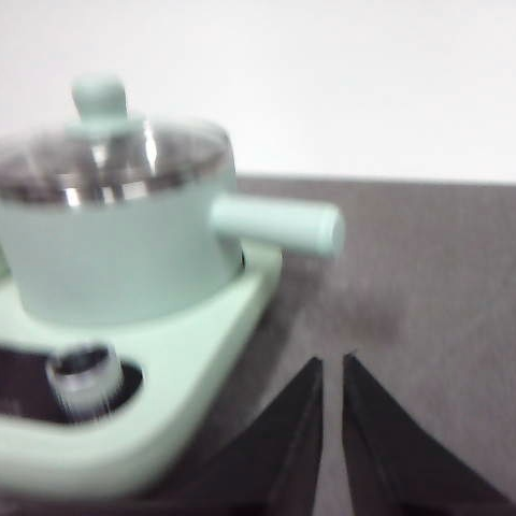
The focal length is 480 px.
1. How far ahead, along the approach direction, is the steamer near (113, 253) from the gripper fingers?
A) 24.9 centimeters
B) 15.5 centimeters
B
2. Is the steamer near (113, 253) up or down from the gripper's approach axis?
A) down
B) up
A
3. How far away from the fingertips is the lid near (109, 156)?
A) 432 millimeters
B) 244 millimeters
B
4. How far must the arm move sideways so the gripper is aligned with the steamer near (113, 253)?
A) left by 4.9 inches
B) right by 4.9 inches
A
